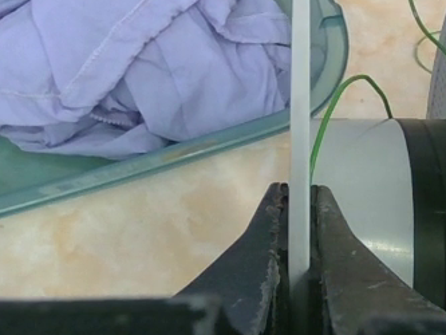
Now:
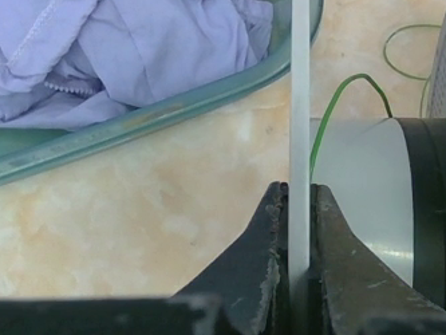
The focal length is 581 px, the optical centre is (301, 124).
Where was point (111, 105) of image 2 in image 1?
[149, 137]
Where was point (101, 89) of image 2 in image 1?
[140, 122]
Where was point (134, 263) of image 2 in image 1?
[161, 285]
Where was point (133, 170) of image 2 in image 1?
[164, 198]
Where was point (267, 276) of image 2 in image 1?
on the gripper
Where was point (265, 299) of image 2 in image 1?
on the gripper
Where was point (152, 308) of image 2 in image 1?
on the gripper
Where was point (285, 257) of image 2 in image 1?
on the gripper
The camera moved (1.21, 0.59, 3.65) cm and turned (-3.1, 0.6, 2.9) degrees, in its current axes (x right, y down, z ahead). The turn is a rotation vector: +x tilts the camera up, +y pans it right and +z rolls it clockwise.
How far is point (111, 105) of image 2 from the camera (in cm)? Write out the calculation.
Same point in image 1: (149, 137)
Lens distortion: small
Corrected for the turn = (149, 137) rotated by (3.1, -0.6, -2.9) degrees = (143, 113)
Parallax in x = 143 - 111 = 32 px
Pixels from centre = 143 - 301 = -158 px
Depth = (focal length · move right - pixels from centre · move ahead) / parallax = (581 · 1.21 - (-158) · 3.65) / 32 = (703.01 - (-576.7)) / 32 = 1279.71 / 32 = 40.0 cm
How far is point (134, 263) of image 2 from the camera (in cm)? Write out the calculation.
Same point in image 1: (161, 285)
Lens distortion: small
Corrected for the turn = (161, 285) rotated by (3.1, -0.6, -2.9) degrees = (164, 259)
Parallax in x = 164 - 134 = 30 px
Pixels from centre = 164 - 301 = -137 px
Depth = (focal length · move right - pixels from centre · move ahead) / parallax = (581 · 1.21 - (-137) · 3.65) / 30 = (703.01 - (-500.05)) / 30 = 1203.06 / 30 = 40.1 cm
